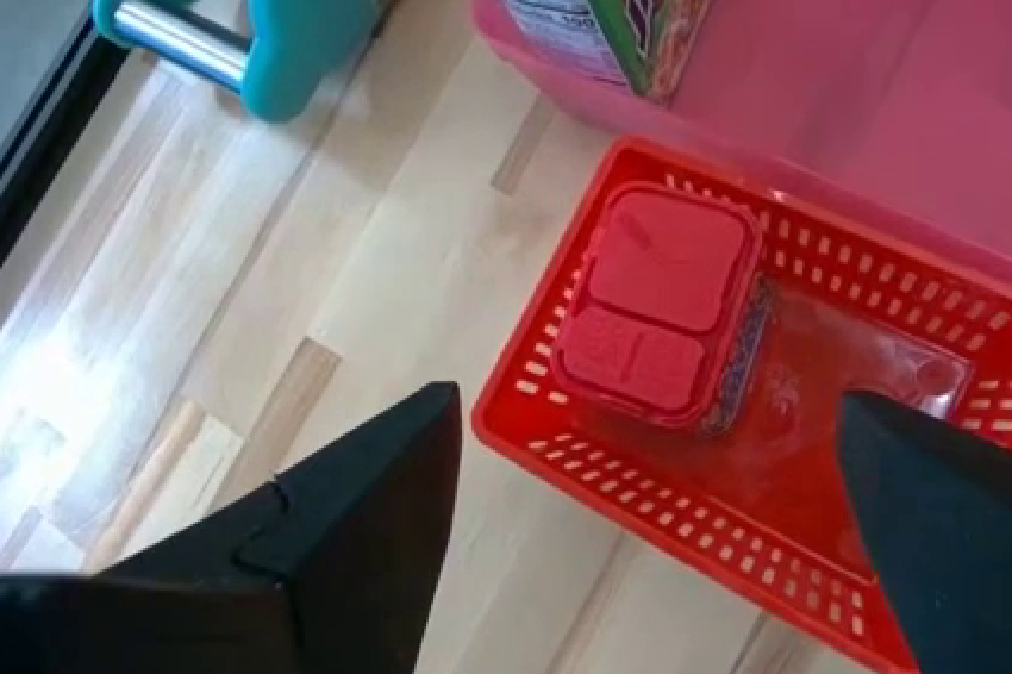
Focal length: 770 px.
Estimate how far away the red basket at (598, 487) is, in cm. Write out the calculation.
Physical span ≈ 11.2 cm
Opposite edges: (688, 563), (857, 225)
Span in the image = √((857 − 688)² + (563 − 225)²) = 378 px
Depth = focal length × physical span / span in the image = 770 × 11.2 / 378 = 22.8 cm
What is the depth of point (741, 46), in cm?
31.7
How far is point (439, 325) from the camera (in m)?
0.325
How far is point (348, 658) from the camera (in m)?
0.070
